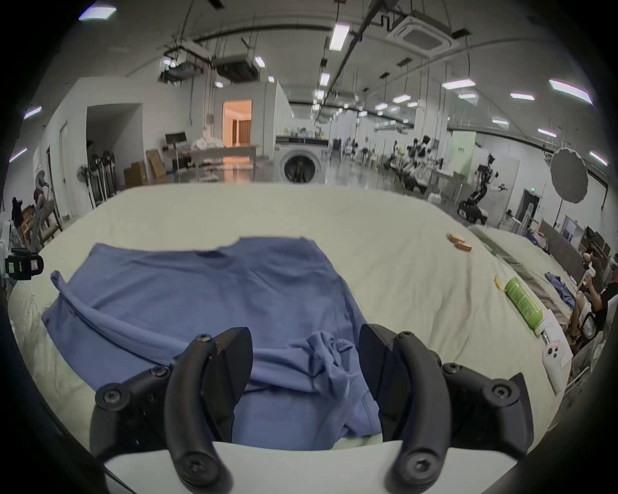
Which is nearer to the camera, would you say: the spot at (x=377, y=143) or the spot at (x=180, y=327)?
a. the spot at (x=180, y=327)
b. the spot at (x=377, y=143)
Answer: a.
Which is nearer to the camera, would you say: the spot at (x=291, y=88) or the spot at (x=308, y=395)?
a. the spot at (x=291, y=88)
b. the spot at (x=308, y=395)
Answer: b.
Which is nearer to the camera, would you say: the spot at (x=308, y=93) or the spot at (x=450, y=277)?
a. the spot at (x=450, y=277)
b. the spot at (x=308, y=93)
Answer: a.
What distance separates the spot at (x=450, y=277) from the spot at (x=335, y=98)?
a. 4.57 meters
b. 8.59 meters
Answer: b.
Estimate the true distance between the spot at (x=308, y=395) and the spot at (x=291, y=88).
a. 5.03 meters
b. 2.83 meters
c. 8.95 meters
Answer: c.
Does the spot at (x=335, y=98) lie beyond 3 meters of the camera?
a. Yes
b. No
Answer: a.
